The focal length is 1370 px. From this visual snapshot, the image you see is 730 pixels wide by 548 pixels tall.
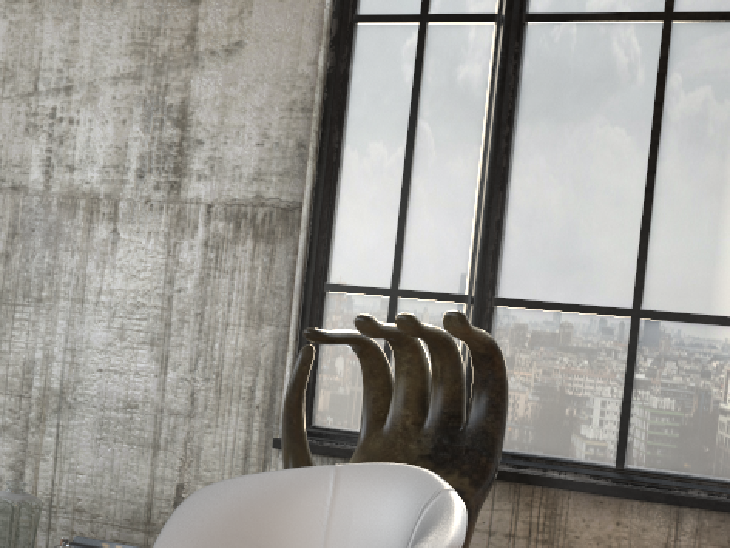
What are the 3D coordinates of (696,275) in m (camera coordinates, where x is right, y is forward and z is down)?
(1.13, 4.81, 0.01)

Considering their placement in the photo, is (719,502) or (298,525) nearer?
(298,525)

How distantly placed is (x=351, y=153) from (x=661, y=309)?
1.30 meters

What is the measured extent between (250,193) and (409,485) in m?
1.89

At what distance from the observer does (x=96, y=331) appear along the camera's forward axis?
216 inches

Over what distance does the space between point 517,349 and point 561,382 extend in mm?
194

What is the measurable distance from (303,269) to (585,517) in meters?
1.41

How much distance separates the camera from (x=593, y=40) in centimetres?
501

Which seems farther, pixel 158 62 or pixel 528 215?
pixel 158 62

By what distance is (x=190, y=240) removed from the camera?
5.38 metres

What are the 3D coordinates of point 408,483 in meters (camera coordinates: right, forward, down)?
(0.12, 3.75, 0.58)

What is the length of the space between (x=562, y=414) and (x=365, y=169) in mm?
1190

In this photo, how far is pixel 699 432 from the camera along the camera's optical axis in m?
4.75

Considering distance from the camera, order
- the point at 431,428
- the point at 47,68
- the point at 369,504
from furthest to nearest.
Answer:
1. the point at 47,68
2. the point at 431,428
3. the point at 369,504

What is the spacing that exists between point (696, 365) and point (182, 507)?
6.24 ft

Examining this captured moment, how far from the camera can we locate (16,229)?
567 cm

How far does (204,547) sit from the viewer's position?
377 centimetres

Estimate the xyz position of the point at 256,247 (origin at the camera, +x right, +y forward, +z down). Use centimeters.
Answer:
(-42, 528, -10)

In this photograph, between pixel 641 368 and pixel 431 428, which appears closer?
pixel 431 428

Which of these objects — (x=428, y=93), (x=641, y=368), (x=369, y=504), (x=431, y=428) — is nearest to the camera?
(x=369, y=504)

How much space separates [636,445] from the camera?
15.8 ft

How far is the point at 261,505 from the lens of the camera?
3897 mm

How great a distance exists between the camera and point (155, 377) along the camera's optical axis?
212 inches
